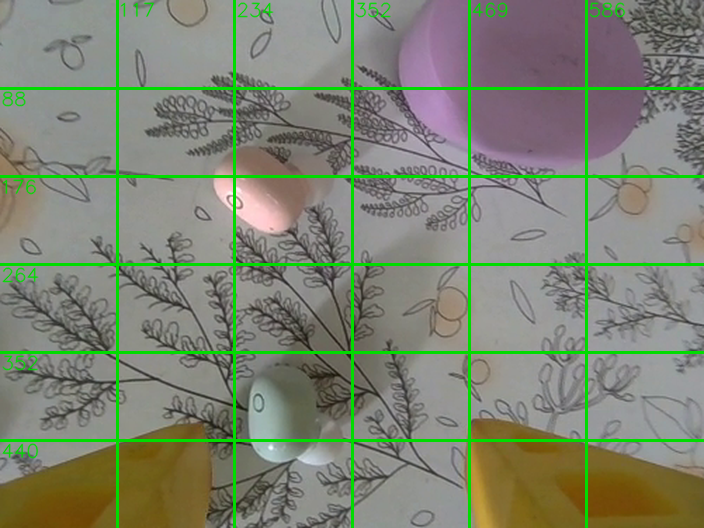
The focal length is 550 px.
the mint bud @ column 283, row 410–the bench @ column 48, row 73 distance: 9.2 cm
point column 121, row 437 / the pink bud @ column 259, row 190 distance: 6.5 cm
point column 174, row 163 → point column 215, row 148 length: 1.0 cm
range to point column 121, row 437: 12.5 cm
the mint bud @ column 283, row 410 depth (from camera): 12.6 cm
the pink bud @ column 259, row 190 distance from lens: 11.7 cm
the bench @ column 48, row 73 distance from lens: 11.6 cm
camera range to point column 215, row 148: 12.8 cm
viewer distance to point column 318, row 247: 13.7 cm
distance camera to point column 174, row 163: 12.6 cm
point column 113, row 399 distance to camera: 12.4 cm
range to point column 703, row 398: 17.6 cm
